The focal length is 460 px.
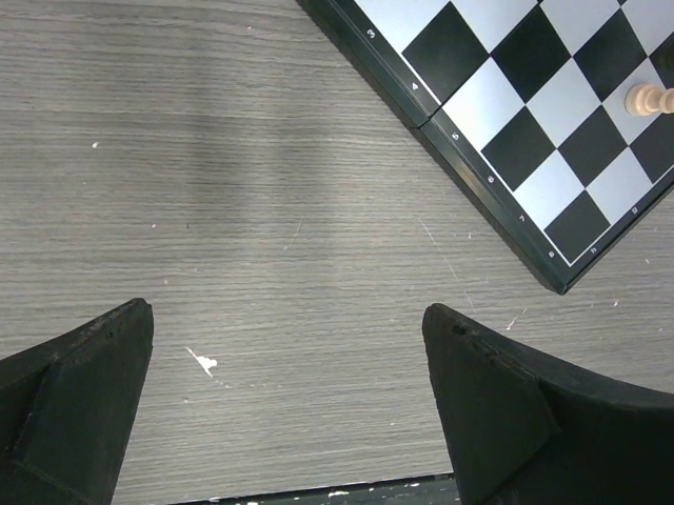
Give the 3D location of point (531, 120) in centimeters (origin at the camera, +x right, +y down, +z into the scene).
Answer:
(9.7, -6.7, 23.9)

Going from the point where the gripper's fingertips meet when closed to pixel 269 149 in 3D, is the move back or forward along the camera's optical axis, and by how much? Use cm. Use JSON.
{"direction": "forward", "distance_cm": 7.4}

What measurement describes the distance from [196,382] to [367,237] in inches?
4.94

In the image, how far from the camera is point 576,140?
250 millimetres

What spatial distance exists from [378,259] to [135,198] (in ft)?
0.43

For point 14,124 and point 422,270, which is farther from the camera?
point 422,270

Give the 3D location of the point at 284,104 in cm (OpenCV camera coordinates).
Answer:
(-2.5, -7.1, 21.8)

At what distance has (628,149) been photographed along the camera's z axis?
262 millimetres

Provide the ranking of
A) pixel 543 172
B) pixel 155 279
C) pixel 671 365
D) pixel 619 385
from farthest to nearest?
1. pixel 671 365
2. pixel 543 172
3. pixel 155 279
4. pixel 619 385

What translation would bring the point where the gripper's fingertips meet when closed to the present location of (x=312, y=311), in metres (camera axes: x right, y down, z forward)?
(0.002, 0.015, 0.108)

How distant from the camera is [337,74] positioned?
0.22 metres

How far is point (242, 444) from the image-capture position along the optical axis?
0.27 meters

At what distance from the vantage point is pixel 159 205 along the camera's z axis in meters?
0.21

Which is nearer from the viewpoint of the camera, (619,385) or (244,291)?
(619,385)

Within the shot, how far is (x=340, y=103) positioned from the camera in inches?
8.87

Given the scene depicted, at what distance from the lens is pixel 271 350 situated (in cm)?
25.7

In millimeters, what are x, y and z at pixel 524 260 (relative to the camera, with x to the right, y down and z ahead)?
(109, 5, 278)

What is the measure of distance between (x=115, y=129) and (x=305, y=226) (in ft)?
0.34

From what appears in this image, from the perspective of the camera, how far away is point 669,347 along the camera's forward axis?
34.8cm

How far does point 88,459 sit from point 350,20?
190mm

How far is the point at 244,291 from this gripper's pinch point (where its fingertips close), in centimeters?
9.9

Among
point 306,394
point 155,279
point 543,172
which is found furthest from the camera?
point 306,394

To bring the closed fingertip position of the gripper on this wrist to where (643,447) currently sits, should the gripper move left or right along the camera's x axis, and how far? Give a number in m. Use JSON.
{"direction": "right", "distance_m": 0.054}

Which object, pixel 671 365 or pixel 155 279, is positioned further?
pixel 671 365

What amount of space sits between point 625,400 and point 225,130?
19.0cm

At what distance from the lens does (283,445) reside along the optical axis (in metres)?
0.28

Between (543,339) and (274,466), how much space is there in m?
0.19
